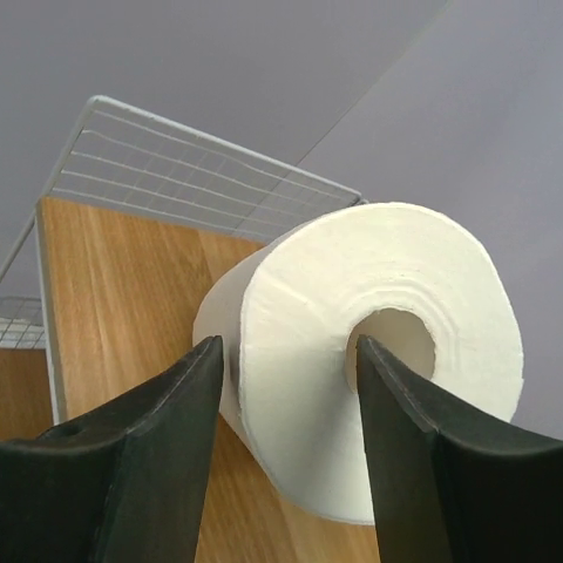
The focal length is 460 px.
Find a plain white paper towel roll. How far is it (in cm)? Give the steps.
Location: (393, 272)
Edge pixels: (242, 439), (488, 257)
Apparent span = √((488 − 242)² + (439 − 257)²) = 306 px
Real span ≈ 10.5 cm
Depth = focal length × real span / apparent span = 460 × 10.5 / 306 = 15.8 cm
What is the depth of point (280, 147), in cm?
49.8
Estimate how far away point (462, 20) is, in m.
0.378
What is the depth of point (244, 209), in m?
0.549
